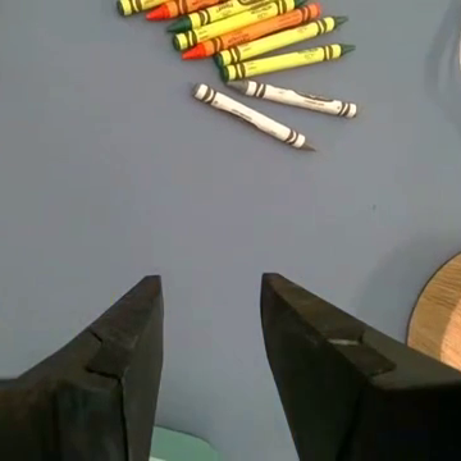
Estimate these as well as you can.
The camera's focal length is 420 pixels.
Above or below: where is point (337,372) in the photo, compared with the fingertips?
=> Below.
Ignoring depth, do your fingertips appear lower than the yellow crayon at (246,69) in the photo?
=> Yes.
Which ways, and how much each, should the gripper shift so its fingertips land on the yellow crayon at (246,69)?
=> Right 0.034 meters / up 0.057 meters / forward 0.175 meters.
